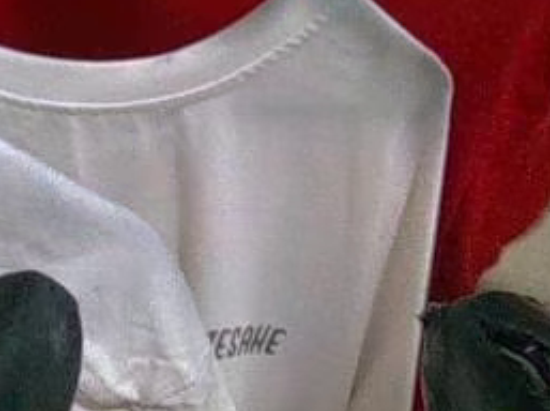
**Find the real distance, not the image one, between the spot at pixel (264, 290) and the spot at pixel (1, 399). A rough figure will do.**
It comes to 338 millimeters.

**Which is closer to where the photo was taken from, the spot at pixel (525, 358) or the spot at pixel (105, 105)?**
The nearer one is the spot at pixel (525, 358).

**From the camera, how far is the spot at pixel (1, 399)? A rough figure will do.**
Approximately 73 millimeters.

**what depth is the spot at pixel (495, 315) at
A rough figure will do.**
The spot at pixel (495, 315) sits about 89 millimeters away.

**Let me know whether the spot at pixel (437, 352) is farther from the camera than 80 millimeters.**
Yes.

